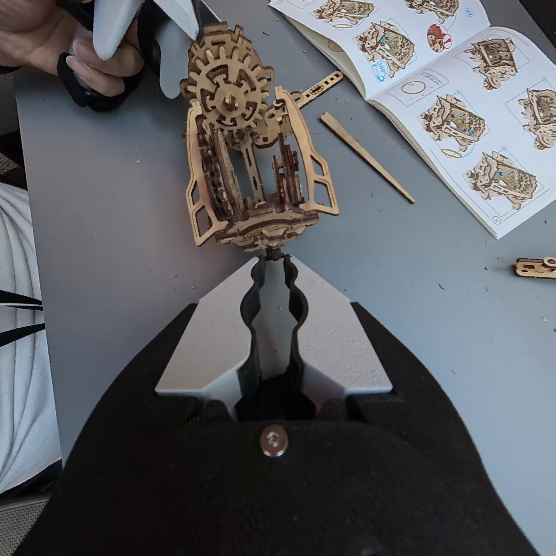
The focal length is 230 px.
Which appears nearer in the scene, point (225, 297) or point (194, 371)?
point (194, 371)

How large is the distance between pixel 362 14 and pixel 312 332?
0.932 feet

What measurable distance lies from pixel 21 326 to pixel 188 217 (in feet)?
0.492

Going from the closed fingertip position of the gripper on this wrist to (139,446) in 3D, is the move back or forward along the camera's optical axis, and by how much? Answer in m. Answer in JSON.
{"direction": "back", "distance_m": 0.101}

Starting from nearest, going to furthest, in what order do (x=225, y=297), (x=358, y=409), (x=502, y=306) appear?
(x=358, y=409) < (x=225, y=297) < (x=502, y=306)

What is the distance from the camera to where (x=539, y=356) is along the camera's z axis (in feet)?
0.491

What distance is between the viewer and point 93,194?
0.612 ft

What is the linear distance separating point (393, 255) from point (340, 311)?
0.334 ft

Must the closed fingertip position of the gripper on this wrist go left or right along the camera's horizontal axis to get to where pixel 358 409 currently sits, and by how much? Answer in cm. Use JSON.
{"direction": "right", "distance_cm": 2.2}

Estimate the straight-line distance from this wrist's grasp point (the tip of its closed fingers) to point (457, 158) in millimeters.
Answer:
164

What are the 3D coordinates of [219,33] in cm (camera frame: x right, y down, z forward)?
(-2.7, -11.5, 10.9)

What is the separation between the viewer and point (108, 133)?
0.655 feet

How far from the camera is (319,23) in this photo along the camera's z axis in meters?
0.205

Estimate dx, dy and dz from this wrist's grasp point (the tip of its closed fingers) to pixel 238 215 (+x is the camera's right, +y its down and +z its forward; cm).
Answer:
(-1.8, -1.7, -3.8)

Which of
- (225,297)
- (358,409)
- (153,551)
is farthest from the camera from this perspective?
(225,297)

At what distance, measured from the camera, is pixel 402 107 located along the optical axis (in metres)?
0.187

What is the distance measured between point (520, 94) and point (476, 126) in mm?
50

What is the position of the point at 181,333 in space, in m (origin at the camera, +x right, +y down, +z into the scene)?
(-0.034, 0.019, 0.081)

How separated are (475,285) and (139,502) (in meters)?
0.204

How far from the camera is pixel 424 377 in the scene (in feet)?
0.219

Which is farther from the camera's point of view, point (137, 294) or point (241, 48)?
point (137, 294)

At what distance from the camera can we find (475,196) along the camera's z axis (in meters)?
0.175

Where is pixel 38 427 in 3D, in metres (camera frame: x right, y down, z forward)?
(-0.191, 0.119, 0.186)

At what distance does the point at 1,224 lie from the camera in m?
0.185

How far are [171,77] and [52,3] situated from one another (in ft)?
0.269

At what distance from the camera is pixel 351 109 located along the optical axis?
0.198m

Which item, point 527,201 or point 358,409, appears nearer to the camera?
point 358,409
